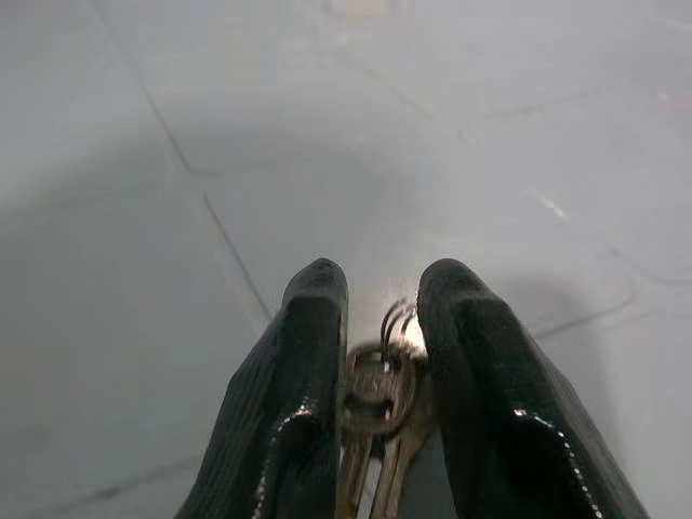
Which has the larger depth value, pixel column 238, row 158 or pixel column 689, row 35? pixel column 689, row 35
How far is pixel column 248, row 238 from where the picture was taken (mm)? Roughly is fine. 134mm
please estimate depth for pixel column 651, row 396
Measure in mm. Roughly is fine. 105mm
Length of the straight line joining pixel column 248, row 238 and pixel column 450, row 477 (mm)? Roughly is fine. 87mm
